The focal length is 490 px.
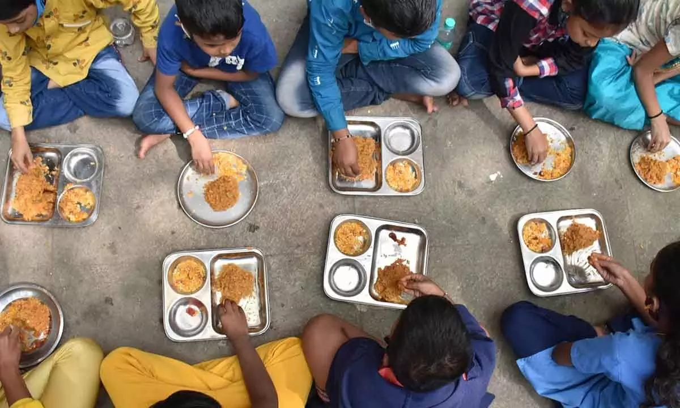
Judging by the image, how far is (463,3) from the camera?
3.12 m

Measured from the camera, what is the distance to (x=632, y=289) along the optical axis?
2426 millimetres

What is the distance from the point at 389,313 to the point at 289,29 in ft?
5.81

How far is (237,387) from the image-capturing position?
2.20 meters

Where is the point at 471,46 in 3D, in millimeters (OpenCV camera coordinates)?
(761, -915, 2820)

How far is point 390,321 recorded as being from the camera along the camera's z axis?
2656mm

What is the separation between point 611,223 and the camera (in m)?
2.92

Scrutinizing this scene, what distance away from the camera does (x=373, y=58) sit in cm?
255

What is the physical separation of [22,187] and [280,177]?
1.29 meters

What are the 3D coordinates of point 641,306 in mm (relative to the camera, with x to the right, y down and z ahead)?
(1515, 514, 2441)

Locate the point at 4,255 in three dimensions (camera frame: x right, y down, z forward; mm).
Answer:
(-1711, 262, 2482)

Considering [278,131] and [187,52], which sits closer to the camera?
[187,52]

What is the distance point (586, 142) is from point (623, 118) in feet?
0.78

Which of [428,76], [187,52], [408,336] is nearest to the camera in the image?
[408,336]

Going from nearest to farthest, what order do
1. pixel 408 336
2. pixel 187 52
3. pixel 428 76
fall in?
pixel 408 336 → pixel 187 52 → pixel 428 76

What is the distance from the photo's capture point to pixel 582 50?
2588mm

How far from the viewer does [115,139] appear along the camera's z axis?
2666 millimetres

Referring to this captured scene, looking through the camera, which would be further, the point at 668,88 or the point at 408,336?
the point at 668,88

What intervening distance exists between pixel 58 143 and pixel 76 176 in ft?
0.68

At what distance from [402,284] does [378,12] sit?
1.33 metres

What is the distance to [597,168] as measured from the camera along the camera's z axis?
2.98 meters

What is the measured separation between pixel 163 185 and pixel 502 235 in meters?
1.94

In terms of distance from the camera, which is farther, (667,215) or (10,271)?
(667,215)
